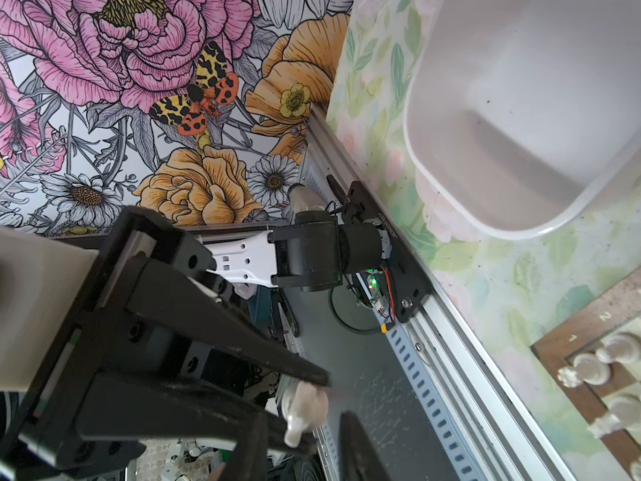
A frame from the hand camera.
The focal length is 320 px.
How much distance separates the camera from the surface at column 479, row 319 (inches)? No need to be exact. 12
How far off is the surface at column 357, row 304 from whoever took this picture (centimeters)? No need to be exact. 51
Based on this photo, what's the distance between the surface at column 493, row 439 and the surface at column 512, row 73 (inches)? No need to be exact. 12
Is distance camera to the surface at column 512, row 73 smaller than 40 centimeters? Yes.
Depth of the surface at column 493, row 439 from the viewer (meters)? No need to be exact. 0.30
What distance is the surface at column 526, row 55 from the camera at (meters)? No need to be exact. 0.25
